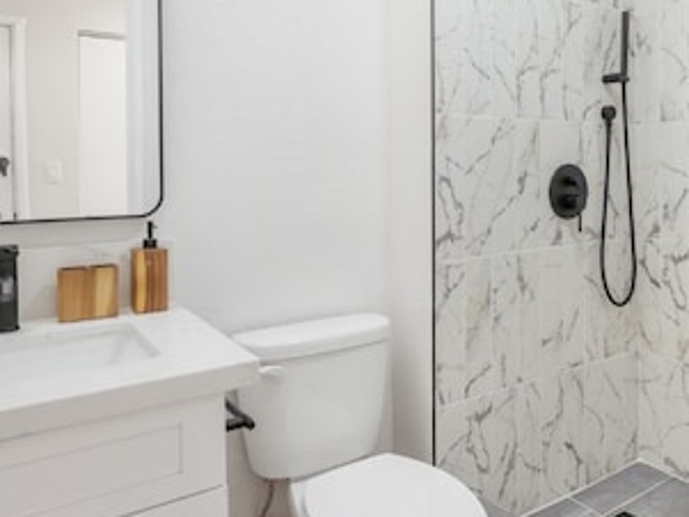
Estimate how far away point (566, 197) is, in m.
2.160
